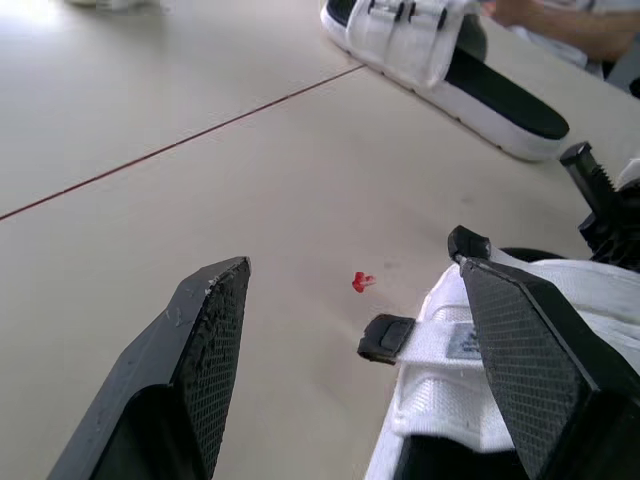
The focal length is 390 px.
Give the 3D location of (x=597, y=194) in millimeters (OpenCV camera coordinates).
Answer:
(140, -24, 195)

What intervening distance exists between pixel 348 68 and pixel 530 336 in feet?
1.10

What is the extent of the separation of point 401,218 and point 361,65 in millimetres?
200

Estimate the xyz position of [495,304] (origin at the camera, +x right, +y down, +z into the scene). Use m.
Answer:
(0.039, 0.014, 0.086)

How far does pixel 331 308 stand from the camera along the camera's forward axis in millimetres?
188

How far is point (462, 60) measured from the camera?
369 mm

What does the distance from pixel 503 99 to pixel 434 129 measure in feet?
0.23

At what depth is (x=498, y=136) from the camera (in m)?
0.33

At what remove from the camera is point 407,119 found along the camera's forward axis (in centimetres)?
32.6

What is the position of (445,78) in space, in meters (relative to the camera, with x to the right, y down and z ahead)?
(0.110, -0.142, 0.340)

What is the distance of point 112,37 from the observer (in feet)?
0.93

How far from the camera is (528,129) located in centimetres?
32.2

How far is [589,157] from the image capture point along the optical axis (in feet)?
0.63

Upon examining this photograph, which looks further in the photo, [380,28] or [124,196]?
[380,28]

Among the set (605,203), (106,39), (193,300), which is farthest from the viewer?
(106,39)

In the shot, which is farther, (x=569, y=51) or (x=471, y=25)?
(x=569, y=51)

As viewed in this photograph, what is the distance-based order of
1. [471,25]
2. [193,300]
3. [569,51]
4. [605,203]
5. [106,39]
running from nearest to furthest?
[193,300] → [605,203] → [106,39] → [471,25] → [569,51]

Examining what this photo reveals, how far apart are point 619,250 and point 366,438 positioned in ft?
0.50

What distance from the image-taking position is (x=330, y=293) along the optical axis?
0.19 meters

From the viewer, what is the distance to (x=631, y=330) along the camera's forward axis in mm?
130

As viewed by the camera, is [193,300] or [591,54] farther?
[591,54]

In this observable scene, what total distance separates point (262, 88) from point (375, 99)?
99 millimetres
